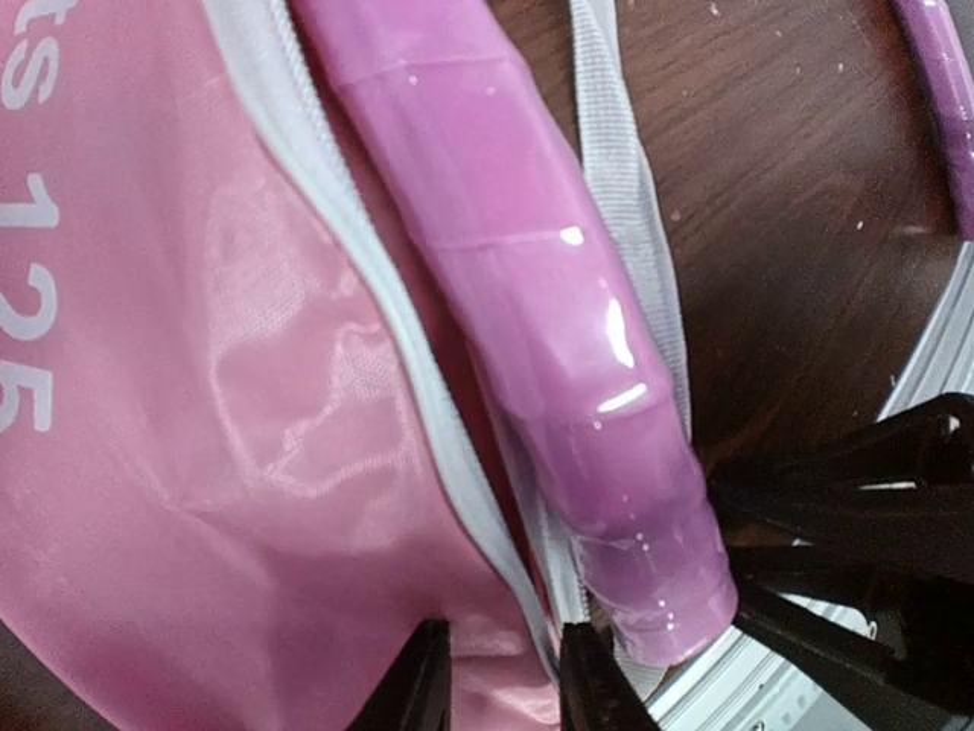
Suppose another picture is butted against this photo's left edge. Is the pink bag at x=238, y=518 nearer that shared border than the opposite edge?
yes
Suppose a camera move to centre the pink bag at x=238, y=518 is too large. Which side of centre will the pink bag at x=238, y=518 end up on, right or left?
right
